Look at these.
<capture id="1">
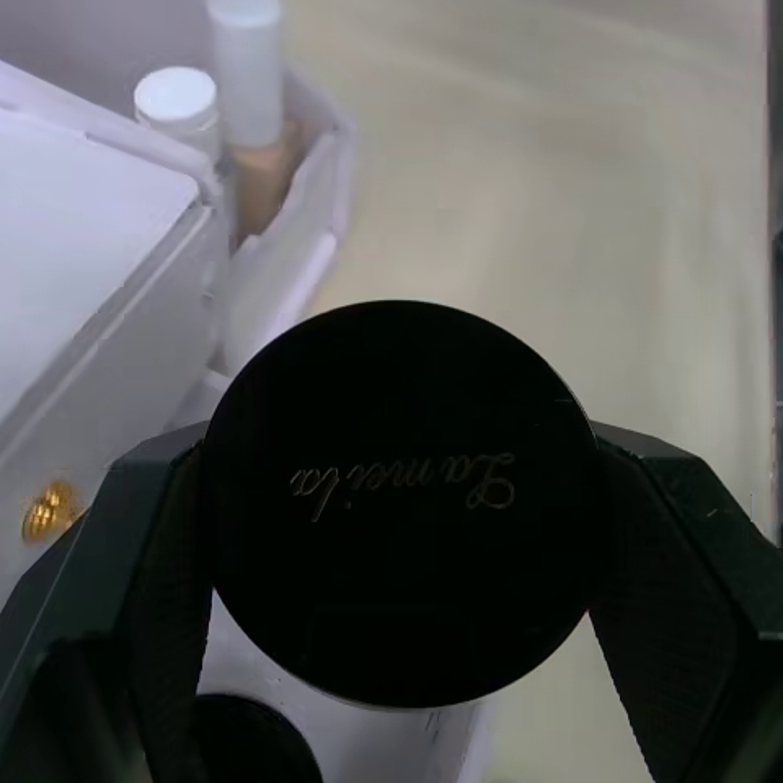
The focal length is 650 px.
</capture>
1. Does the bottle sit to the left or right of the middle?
left
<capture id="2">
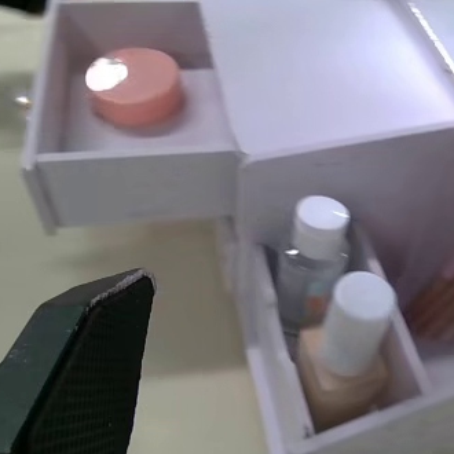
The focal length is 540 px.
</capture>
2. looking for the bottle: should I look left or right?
right
